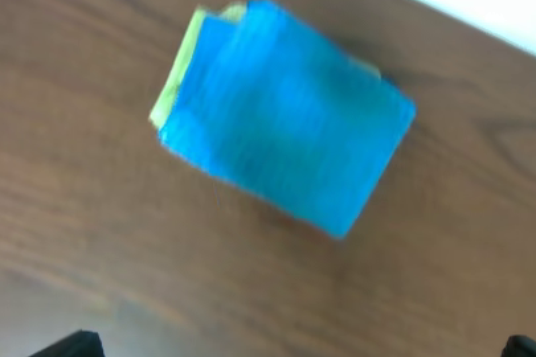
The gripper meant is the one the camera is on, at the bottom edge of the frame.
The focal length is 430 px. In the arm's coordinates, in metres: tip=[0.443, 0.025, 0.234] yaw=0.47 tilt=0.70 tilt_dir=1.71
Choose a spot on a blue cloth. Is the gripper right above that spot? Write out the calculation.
Blue cloth: pixel (289, 120)
Going straight down, the gripper lands at: (209, 309)
Offset right in the picture ≈ 0.043 m
Offset up in the picture ≈ 0.132 m
Picture right, in the arm's axes = (cos(yaw), sin(yaw)) = (cos(0.47), sin(0.47)) = (0.892, 0.453)
Picture up, in the arm's axes = (-sin(yaw), cos(yaw)) = (-0.453, 0.892)
Move = offset right × picture right + offset up × picture up = 0.043 × (0.892, 0.453) + 0.132 × (-0.453, 0.892) = (-0.021, 0.137) m
New position = tip + move = (0.443, 0.025) + (-0.021, 0.137) = (0.422, 0.162) m
Length of the move = √((-0.021)² + 0.137²) = 0.139 m
Lined up (within 0.02 m)? 0.139 ≥ 0.02, so no
